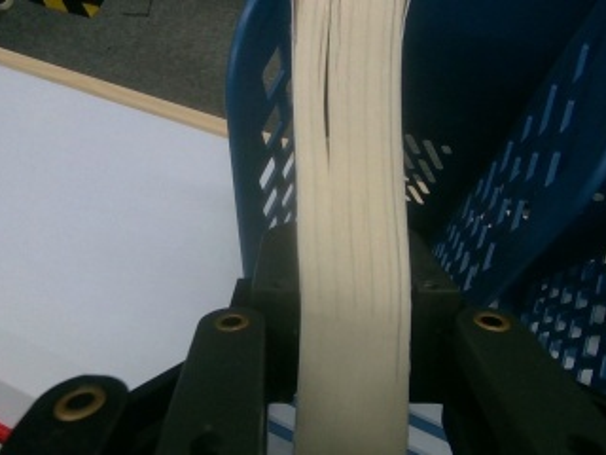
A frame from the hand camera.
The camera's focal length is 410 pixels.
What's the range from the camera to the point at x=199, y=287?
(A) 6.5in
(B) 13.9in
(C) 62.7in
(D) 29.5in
(B) 13.9in
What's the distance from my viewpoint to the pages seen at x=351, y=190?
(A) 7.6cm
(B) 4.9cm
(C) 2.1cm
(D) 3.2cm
(A) 7.6cm
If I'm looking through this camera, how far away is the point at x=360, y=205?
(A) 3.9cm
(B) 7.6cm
(B) 7.6cm
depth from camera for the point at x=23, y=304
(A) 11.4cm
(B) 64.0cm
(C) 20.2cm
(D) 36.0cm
(D) 36.0cm
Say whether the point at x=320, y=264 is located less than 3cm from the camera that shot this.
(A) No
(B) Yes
(A) No
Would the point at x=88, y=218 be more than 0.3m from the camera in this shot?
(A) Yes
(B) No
(A) Yes
